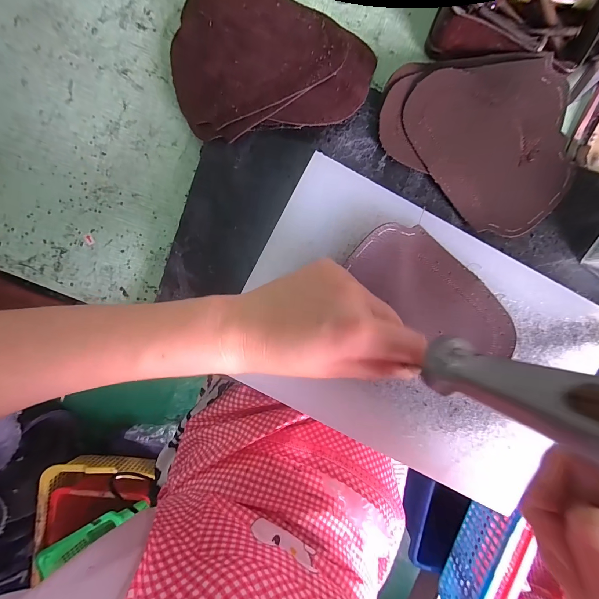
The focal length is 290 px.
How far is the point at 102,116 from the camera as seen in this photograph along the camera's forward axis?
277mm

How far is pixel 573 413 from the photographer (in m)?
0.089

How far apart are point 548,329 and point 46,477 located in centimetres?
129.4

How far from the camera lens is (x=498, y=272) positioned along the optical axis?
9.27 inches

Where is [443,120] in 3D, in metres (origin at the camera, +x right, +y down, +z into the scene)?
(0.126, -0.156, 0.250)

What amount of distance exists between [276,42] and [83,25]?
0.193m

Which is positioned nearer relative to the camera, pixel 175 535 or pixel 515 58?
pixel 175 535

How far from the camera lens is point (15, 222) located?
0.284 meters

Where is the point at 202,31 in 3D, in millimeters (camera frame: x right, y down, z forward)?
(-84, -230, 246)

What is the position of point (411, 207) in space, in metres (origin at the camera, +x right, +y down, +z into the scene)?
(0.091, -0.075, 0.234)

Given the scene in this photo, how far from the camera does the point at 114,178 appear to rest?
28.1cm

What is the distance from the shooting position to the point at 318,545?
0.284 metres

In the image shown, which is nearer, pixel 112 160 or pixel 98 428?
pixel 112 160

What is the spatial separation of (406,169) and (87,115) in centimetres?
30.9

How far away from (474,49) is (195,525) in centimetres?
47.1

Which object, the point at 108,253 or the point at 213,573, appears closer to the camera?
the point at 213,573

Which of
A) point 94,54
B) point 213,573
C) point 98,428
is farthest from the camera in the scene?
point 98,428

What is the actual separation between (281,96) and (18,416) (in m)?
1.245

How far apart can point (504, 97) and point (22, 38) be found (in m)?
0.444

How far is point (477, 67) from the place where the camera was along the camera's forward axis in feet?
0.812

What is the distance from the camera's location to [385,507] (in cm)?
31.9

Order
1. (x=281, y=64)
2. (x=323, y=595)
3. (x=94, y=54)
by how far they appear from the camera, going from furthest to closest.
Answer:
(x=94, y=54) > (x=281, y=64) > (x=323, y=595)

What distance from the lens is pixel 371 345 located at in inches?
6.16
